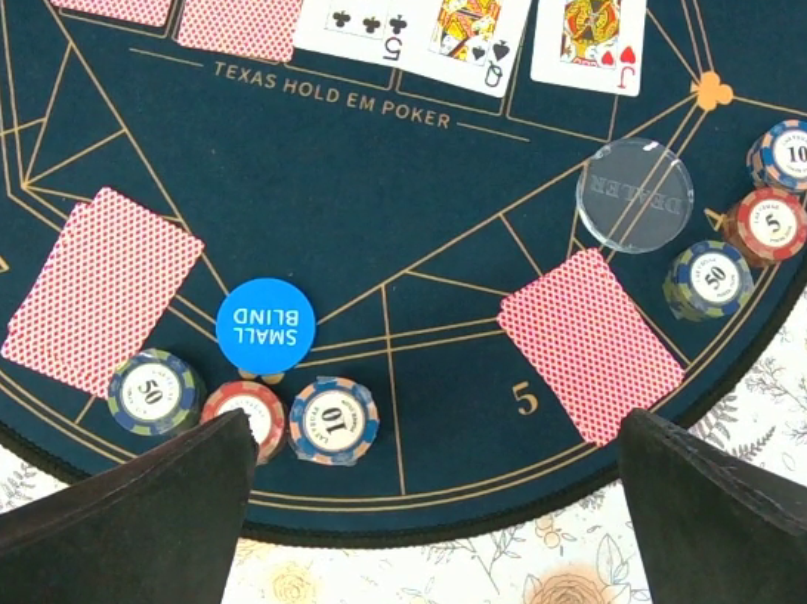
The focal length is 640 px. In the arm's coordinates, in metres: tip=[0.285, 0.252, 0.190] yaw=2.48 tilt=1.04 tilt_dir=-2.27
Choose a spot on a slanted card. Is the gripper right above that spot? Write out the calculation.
Slanted card: at (590, 14)
Going straight down, the gripper lands at: (416, 438)
Gap right in the image ≈ 0.100 m
Gap up in the image ≈ 0.241 m
Image right, in the arm's axes = (cos(yaw), sin(yaw)) = (cos(2.48), sin(2.48)) = (-0.789, 0.614)
Image up, in the arm's axes = (-sin(yaw), cos(yaw)) = (-0.614, -0.789)
Move = gap right × image right + gap up × image up = 0.100 × (-0.789, 0.614) + 0.241 × (-0.614, -0.789) = (-0.227, -0.129) m
New position = tip + move = (0.285, 0.252) + (-0.227, -0.129) = (0.058, 0.123) m
Length of the move = √((-0.227)² + (-0.129)²) = 0.261 m
Lined up (within 0.02 m)? 0.261 ≥ 0.02, so no
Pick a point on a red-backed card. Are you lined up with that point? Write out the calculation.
Red-backed card: at (572, 322)
Going straight down, the gripper lands at: (416, 438)
Gap right in the image ≈ 0.083 m
Gap up in the image ≈ 0.061 m
Image right, in the arm's axes = (cos(yaw), sin(yaw)) = (cos(2.48), sin(2.48)) = (-0.789, 0.614)
Image up, in the arm's axes = (-sin(yaw), cos(yaw)) = (-0.614, -0.789)
Move = gap right × image right + gap up × image up = 0.083 × (-0.789, 0.614) + 0.061 × (-0.614, -0.789) = (-0.103, 0.003) m
New position = tip + move = (0.285, 0.252) + (-0.103, 0.003) = (0.182, 0.255) m
Length of the move = √((-0.103)² + 0.003²) = 0.103 m
Lined up (within 0.02 m)? 0.103 ≥ 0.02, so no
